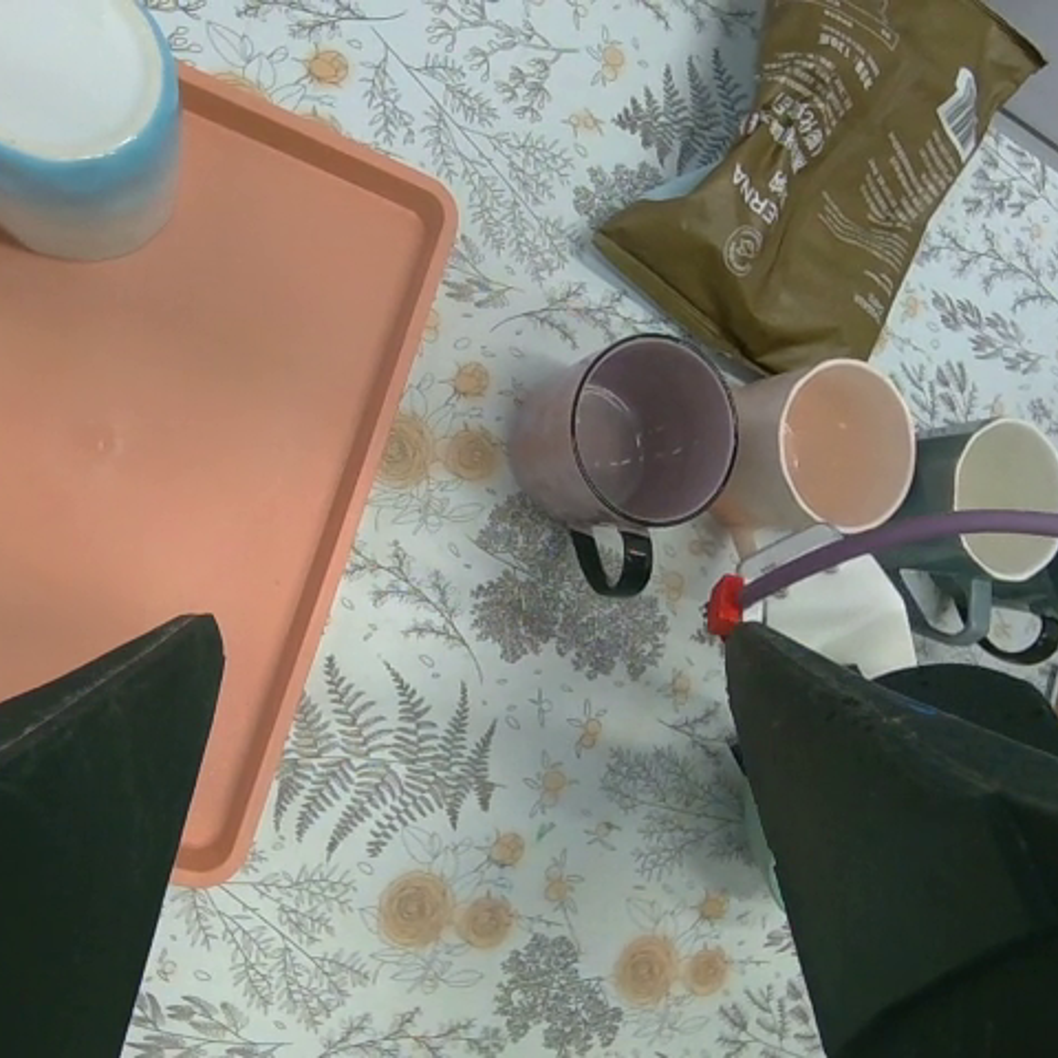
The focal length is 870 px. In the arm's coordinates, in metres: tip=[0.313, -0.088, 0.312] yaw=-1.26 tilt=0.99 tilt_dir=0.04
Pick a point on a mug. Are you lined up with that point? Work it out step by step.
Mug: at (51, 93)
Where the gripper would land if lowered vertically: (256, 604)
Error right in the picture ~ -0.086 m
Error up in the picture ~ 0.178 m
Picture right, in the arm's axes = (cos(yaw), sin(yaw)) = (cos(-1.26), sin(-1.26)) = (0.306, -0.952)
Picture up, in the arm's axes = (-sin(yaw), cos(yaw)) = (0.952, 0.306)
Move = error right * picture right + error up * picture up = -0.086 * (0.306, -0.952) + 0.178 * (0.952, 0.306) = (0.143, 0.136) m
New position = tip + move = (0.313, -0.088) + (0.143, 0.136) = (0.456, 0.048) m
Length of the move = sqrt(0.143**2 + 0.136**2) = 0.197 m
Lined up (within 0.02 m)? 0.197 >= 0.02, so no
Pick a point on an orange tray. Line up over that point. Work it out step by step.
Orange tray: at (51, 457)
Where the gripper would land if lowered vertically: (256, 604)
Error right in the picture ~ -0.090 m
Error up in the picture ~ 0.064 m
Picture right, in the arm's axes = (cos(yaw), sin(yaw)) = (cos(-1.26), sin(-1.26)) = (0.306, -0.952)
Picture up, in the arm's axes = (-sin(yaw), cos(yaw)) = (0.952, 0.306)
Move = error right * picture right + error up * picture up = -0.090 * (0.306, -0.952) + 0.064 * (0.952, 0.306) = (0.033, 0.105) m
New position = tip + move = (0.313, -0.088) + (0.033, 0.105) = (0.346, 0.017) m
Length of the move = sqrt(0.033**2 + 0.105**2) = 0.110 m
Lined up before moving (within 0.02 m)? 0.110 >= 0.02, so no
